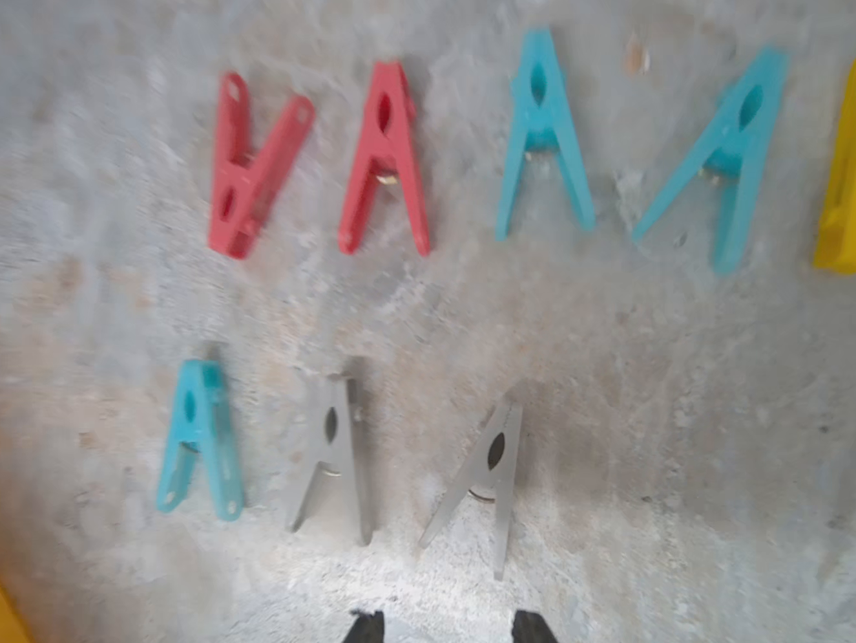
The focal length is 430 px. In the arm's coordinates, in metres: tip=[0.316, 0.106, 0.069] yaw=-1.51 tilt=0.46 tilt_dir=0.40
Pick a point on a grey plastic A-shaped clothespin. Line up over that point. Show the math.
Grey plastic A-shaped clothespin: pixel (490, 464)
Going straight down, the gripper lands at: (478, 529)
Gap right in the image ≈ 0.005 m
Gap up in the image ≈ 0.025 m
Image right, in the arm's axes = (cos(yaw), sin(yaw)) = (cos(-1.51), sin(-1.51)) = (0.061, -0.998)
Image up, in the arm's axes = (-sin(yaw), cos(yaw)) = (0.998, 0.061)
Move = gap right * image right + gap up * image up = 0.005 * (0.061, -0.998) + 0.025 * (0.998, 0.061) = (0.025, -0.003) m
New position = tip + move = (0.316, 0.106) + (0.025, -0.003) = (0.341, 0.103) m
Length of the move = sqrt(0.025^2 + (-0.003)^2) = 0.025 m
Lined up before moving (within 0.02 m)? 0.025 >= 0.02, so no
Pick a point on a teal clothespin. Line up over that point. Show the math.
Teal clothespin: pixel (731, 148)
Going straight down, the gripper lands at: (478, 529)
Gap right in the image ≈ 0.072 m
Gap up in the image ≈ 0.111 m
Image right, in the arm's axes = (cos(yaw), sin(yaw)) = (cos(-1.51), sin(-1.51)) = (0.061, -0.998)
Image up, in the arm's axes = (-sin(yaw), cos(yaw)) = (0.998, 0.061)
Move = gap right * image right + gap up * image up = 0.072 * (0.061, -0.998) + 0.111 * (0.998, 0.061) = (0.115, -0.065) m
New position = tip + move = (0.316, 0.106) + (0.115, -0.065) = (0.431, 0.041) m
Length of the move = sqrt(0.115^2 + (-0.065)^2) = 0.132 m
Lined up before moving (within 0.02 m)? 0.132 >= 0.02, so no
